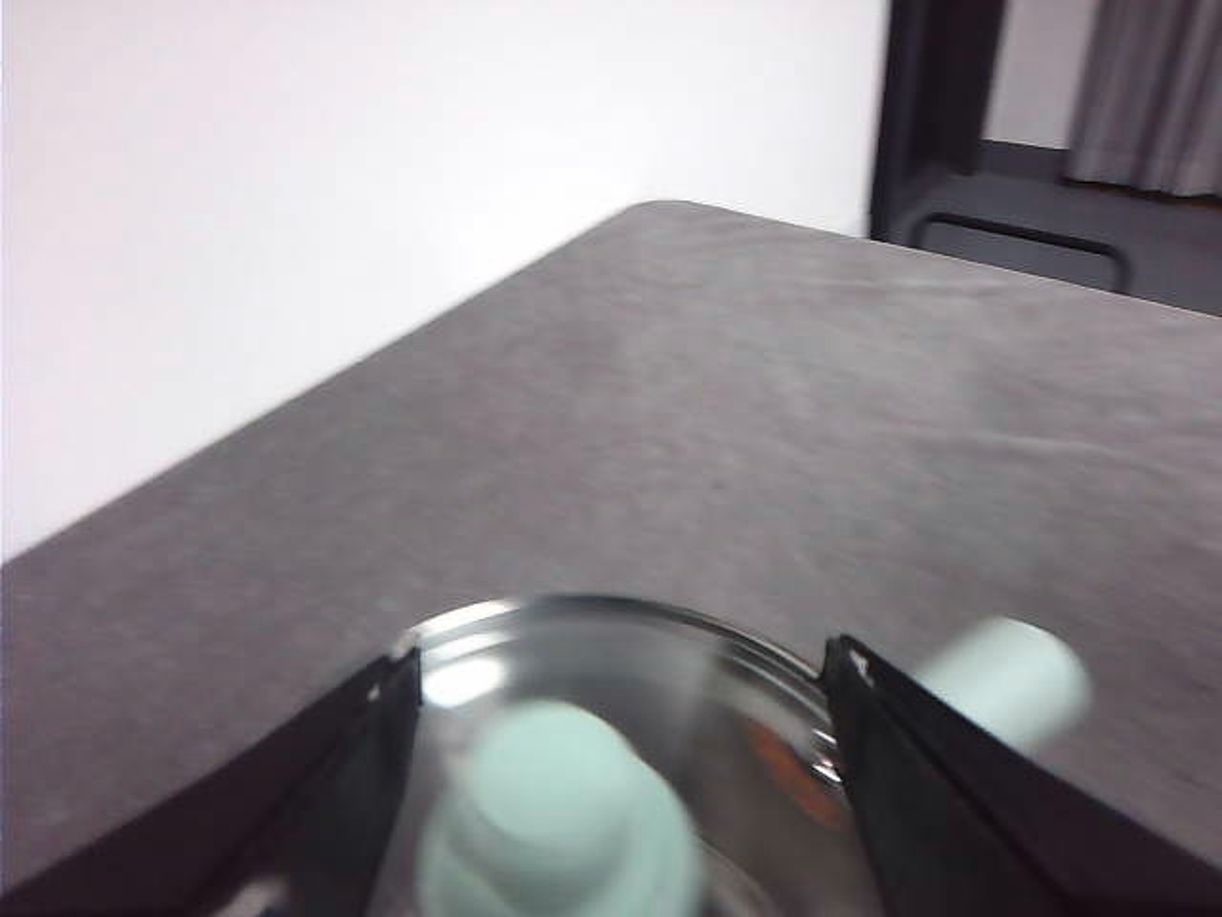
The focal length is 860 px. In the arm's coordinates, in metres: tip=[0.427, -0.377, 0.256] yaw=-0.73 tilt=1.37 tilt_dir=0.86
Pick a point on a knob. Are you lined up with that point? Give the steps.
Knob: pixel (554, 814)
Spot straight below the gripper: (657, 882)
Error right in the image ≈ -0.016 m
Error up in the image ≈ 0.002 m
Image right, in the arm's axes = (cos(yaw), sin(yaw)) = (cos(-0.73), sin(-0.73)) = (0.745, -0.667)
Image up, in the arm's axes = (-sin(yaw), cos(yaw)) = (0.667, 0.745)
Move = error right × image right + error up × image up = -0.016 × (0.745, -0.667) + 0.002 × (0.667, 0.745) = (-0.011, 0.012) m
New position = tip + move = (0.427, -0.377) + (-0.011, 0.012) = (0.416, -0.365) m
Length of the move = √((-0.011)² + 0.012²) = 0.016 m
Lined up (within 0.02 m)? 0.016 < 0.02, so yes
